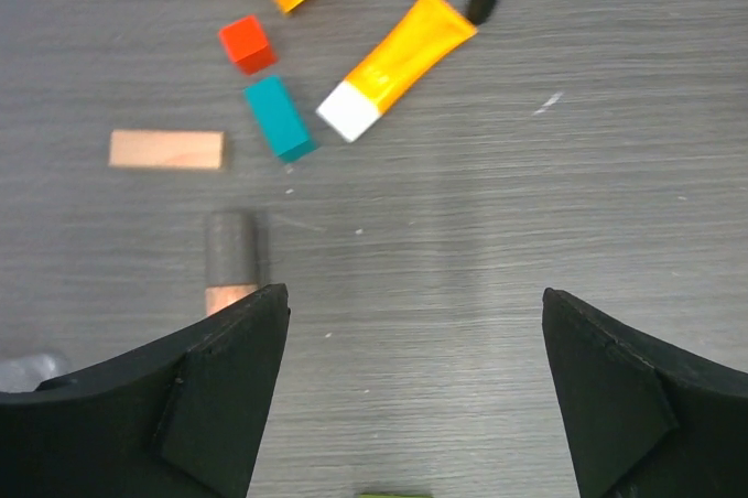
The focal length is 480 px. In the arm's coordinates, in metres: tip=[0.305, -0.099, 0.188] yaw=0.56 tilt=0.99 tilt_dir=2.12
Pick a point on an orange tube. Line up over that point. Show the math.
Orange tube: pixel (401, 67)
Spot straight below the gripper: (412, 296)
Offset right in the picture ≈ -0.008 m
Offset up in the picture ≈ 0.151 m
Picture right, in the arm's axes = (cos(yaw), sin(yaw)) = (cos(0.56), sin(0.56)) = (0.847, 0.531)
Picture up, in the arm's axes = (-sin(yaw), cos(yaw)) = (-0.531, 0.847)
Move = offset right × picture right + offset up × picture up = -0.008 × (0.847, 0.531) + 0.151 × (-0.531, 0.847) = (-0.087, 0.124) m
New position = tip + move = (0.305, -0.099) + (-0.087, 0.124) = (0.218, 0.025) m
Distance to move = √((-0.087)² + 0.124²) = 0.151 m
Lined up before the move (within 0.02 m)? 0.151 ≥ 0.02, so no
